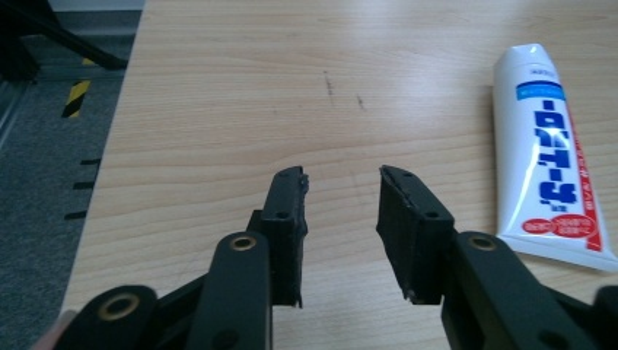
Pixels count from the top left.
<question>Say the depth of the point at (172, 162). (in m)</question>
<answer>About 0.188 meters</answer>
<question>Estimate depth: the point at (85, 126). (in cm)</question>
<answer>About 100.8 centimeters</answer>
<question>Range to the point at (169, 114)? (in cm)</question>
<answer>About 21.2 centimeters</answer>
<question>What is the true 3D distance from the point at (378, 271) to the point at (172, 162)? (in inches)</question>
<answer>About 5.2 inches</answer>
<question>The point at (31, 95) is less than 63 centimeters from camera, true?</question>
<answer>No</answer>
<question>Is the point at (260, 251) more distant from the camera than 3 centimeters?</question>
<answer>Yes</answer>
